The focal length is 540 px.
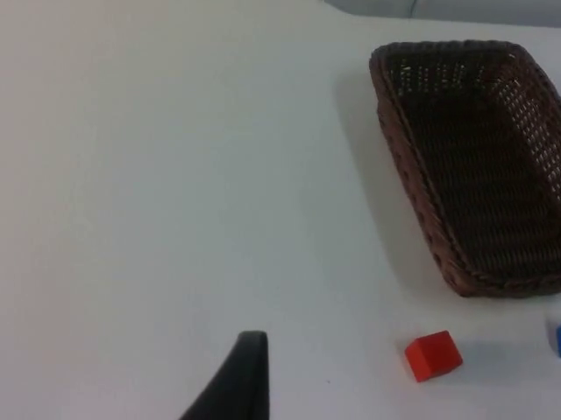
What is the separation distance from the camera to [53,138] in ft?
1.72

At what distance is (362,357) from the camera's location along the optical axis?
442 millimetres

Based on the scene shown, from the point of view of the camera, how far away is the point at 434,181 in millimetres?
546

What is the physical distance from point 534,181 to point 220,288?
34.6 cm

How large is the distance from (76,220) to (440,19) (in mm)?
554

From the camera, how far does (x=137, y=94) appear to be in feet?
1.87

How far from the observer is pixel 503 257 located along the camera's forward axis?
1.653 feet

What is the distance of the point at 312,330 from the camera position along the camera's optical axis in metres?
0.45

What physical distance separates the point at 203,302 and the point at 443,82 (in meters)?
0.38

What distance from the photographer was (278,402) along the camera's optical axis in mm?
413

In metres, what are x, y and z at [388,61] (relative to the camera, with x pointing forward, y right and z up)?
(0.582, 0.113, 0.170)

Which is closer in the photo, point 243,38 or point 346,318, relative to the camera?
point 346,318

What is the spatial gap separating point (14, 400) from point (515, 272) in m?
0.43

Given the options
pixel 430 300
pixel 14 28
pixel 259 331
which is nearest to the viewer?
pixel 259 331

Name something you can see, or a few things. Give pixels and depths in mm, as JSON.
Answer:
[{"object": "basket", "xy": [408, 165], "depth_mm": 519}, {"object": "red cube", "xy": [434, 355], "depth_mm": 422}]

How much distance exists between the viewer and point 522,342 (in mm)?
469

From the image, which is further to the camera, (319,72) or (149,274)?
(319,72)

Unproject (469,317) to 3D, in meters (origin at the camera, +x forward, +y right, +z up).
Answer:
(0.476, 0.163, -0.086)
